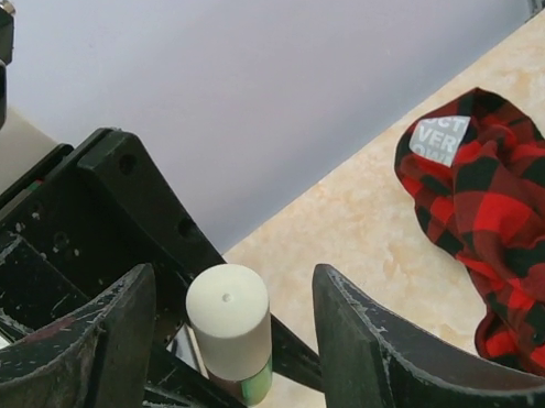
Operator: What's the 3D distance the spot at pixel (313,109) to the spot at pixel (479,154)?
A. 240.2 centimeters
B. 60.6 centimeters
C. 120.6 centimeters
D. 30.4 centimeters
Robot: D
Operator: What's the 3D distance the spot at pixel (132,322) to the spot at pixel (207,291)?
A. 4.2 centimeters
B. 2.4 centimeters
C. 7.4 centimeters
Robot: B
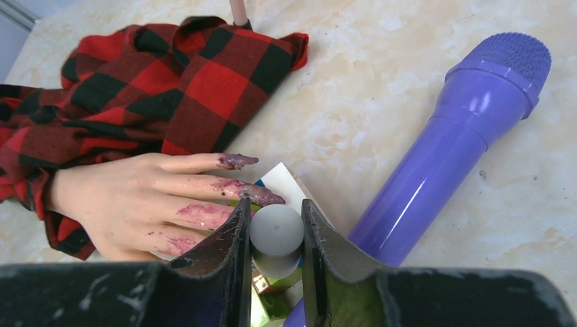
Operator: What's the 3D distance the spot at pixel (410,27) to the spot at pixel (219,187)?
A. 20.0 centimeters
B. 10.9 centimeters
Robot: A
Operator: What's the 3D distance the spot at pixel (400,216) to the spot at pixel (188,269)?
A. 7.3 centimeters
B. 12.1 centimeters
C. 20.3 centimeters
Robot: B
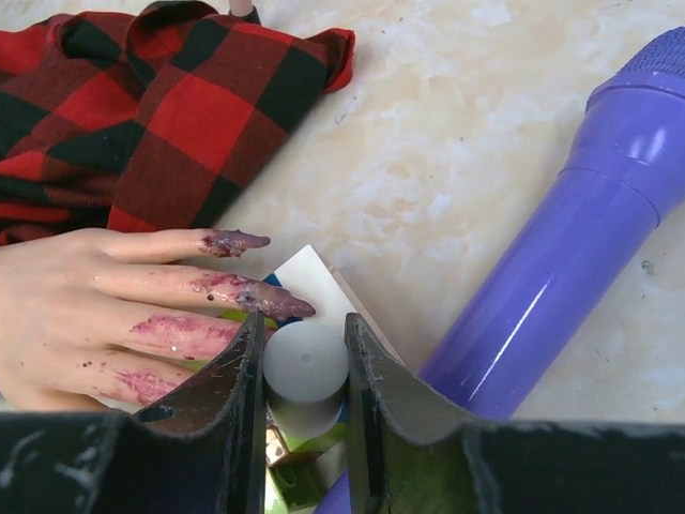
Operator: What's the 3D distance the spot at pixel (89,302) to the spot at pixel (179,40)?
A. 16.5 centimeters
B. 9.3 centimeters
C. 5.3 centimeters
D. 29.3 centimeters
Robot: A
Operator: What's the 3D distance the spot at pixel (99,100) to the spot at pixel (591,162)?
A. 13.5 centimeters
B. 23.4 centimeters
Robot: B
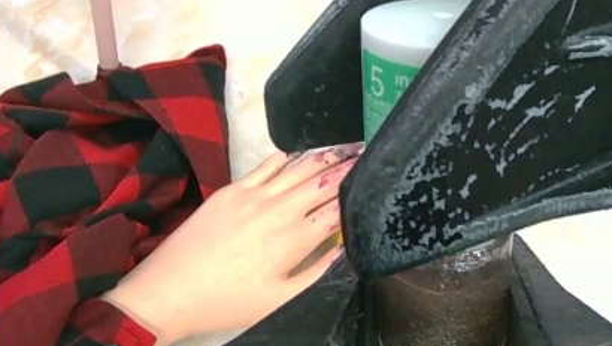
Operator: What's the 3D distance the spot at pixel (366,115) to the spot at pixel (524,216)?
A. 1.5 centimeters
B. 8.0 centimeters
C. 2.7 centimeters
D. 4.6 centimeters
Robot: C
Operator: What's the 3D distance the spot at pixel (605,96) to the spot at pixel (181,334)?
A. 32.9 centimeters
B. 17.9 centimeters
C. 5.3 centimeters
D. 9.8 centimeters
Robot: A
